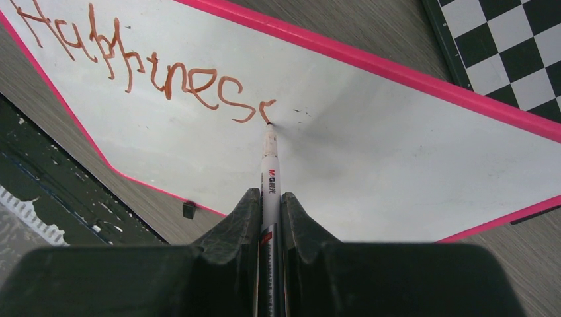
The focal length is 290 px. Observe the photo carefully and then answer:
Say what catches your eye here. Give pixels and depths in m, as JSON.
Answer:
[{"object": "white marker", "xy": [270, 173], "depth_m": 0.142}, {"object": "chessboard", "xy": [509, 46], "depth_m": 0.298}]

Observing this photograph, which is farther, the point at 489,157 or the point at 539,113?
the point at 539,113

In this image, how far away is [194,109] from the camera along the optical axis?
192 mm

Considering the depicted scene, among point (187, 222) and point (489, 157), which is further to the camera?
point (187, 222)

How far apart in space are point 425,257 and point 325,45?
0.11 metres

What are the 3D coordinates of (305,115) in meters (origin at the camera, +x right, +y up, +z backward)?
(0.016, 0.027, -0.162)

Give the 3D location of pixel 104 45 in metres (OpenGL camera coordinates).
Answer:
(-0.103, 0.070, -0.170)

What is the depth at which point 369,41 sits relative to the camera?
1.089ft

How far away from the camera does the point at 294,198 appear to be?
12.8cm

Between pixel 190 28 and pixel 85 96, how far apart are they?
0.14 metres

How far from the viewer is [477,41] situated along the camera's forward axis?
0.30 metres

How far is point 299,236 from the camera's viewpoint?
0.278 ft

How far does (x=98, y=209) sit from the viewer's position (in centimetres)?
40.4

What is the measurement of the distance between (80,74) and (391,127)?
0.697 feet

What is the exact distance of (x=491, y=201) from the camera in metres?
0.17

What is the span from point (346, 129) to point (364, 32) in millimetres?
224

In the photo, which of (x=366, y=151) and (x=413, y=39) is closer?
(x=366, y=151)

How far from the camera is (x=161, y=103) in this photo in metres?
0.20
